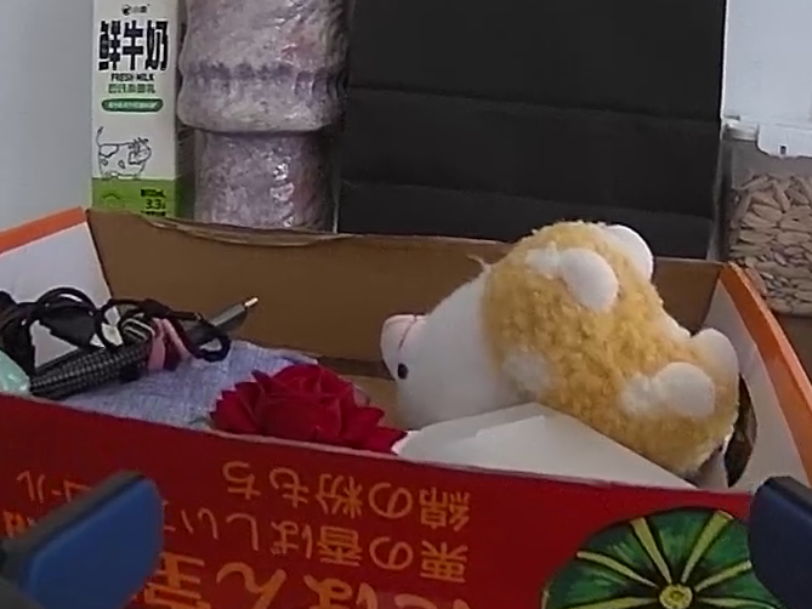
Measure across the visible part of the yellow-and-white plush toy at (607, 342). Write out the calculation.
Actual span ≈ 11.7 cm
Endpoints: (430, 311), (737, 366)
Apparent span = √((737 − 430)² + (366 − 311)²) = 312 px
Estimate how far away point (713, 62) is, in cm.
54.7
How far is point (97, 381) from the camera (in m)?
0.319
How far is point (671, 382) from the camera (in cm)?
29.3
